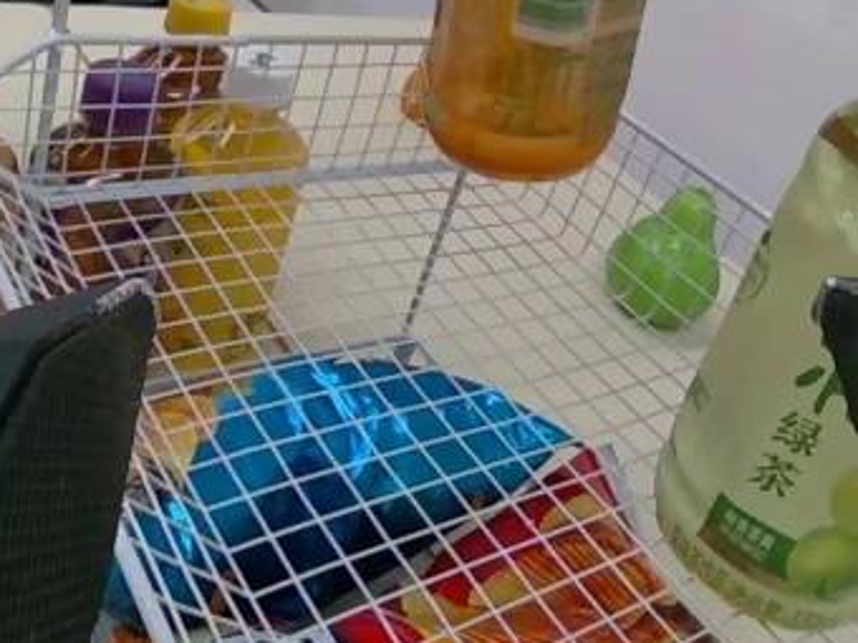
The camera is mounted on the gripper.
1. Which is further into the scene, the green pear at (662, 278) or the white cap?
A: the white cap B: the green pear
B
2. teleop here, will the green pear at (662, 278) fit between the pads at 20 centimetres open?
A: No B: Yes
B
